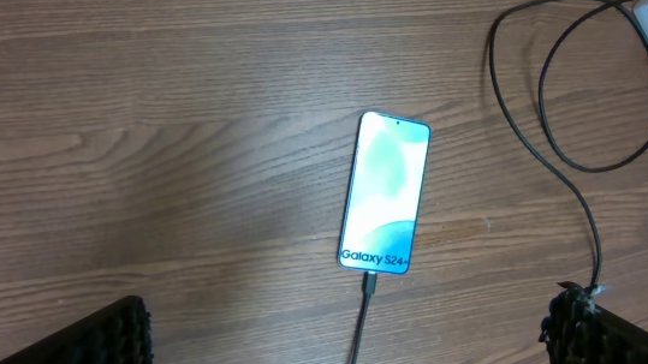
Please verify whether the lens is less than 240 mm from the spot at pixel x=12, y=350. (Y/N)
N.
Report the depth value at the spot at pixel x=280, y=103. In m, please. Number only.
0.384
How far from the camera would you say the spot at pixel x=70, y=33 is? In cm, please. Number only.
35.1
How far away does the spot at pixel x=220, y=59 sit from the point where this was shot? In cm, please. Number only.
37.4
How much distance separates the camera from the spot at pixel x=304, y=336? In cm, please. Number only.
39.1
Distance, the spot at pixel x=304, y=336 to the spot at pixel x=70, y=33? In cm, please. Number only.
35.7
